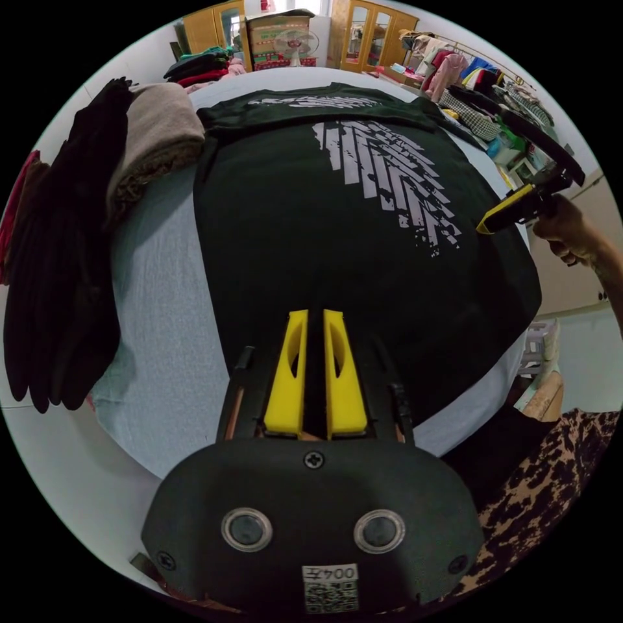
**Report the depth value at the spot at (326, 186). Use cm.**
19 cm.

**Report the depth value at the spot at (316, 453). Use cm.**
5 cm.

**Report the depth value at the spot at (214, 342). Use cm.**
16 cm.

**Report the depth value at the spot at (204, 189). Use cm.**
18 cm.

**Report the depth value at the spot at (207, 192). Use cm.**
18 cm.

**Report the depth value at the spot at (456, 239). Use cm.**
19 cm.

